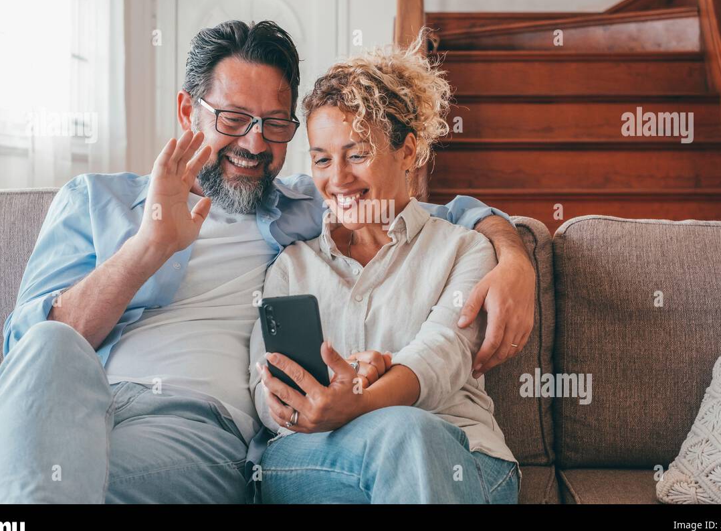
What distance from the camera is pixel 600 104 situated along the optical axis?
3217 mm

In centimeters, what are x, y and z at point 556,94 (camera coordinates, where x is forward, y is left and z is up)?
(327, -85, 74)

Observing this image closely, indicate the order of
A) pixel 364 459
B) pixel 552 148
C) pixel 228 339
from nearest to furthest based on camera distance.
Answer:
1. pixel 364 459
2. pixel 228 339
3. pixel 552 148

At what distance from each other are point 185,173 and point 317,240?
0.29 m

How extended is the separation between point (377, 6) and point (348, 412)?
3893mm

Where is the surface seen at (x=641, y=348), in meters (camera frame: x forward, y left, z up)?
(1.42, -0.52, -0.15)

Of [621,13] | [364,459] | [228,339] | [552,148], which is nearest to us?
[364,459]

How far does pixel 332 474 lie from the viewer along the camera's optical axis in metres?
1.02

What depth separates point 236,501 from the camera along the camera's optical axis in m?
1.15

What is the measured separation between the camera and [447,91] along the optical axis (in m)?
1.52

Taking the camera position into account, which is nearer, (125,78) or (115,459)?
(115,459)

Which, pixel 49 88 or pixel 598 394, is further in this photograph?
pixel 49 88

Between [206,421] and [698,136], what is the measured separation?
8.64 ft

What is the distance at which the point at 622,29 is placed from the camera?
3758mm

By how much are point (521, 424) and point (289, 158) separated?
10.5 ft

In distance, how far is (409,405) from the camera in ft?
3.56

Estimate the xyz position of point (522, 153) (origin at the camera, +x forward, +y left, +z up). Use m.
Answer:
(3.11, -0.67, 0.46)

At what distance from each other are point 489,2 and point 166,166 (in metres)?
3.83

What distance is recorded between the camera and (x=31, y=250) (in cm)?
152

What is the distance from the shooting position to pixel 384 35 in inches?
179

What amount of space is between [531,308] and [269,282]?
0.45 m

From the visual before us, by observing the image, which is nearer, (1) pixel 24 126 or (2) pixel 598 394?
(2) pixel 598 394

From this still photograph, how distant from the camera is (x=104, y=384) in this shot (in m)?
1.01
